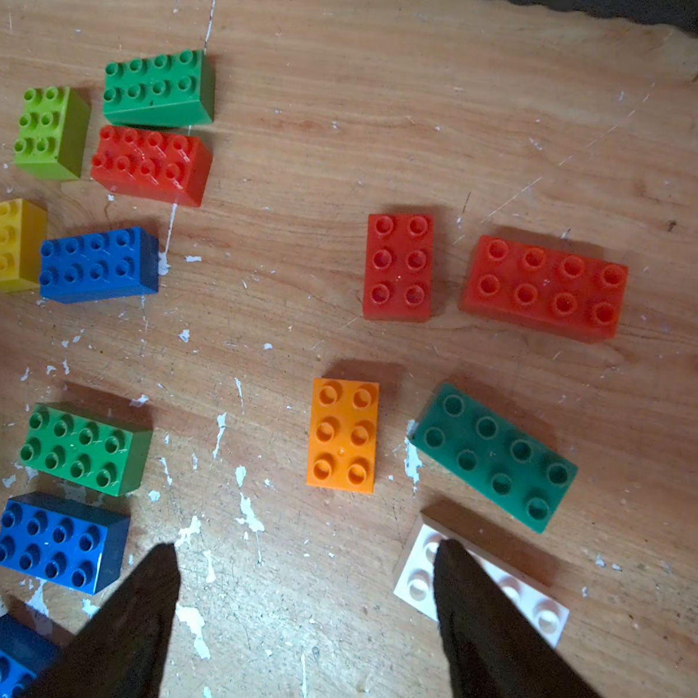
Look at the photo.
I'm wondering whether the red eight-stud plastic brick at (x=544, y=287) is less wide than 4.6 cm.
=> Yep.
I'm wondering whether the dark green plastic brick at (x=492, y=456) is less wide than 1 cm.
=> Nope.
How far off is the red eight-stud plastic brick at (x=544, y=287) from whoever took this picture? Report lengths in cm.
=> 17.9 cm.
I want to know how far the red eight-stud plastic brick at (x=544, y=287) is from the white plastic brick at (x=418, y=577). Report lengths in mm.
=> 133 mm.
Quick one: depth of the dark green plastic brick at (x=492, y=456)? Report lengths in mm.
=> 171 mm.
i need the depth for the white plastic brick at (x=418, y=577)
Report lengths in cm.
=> 16.8 cm.
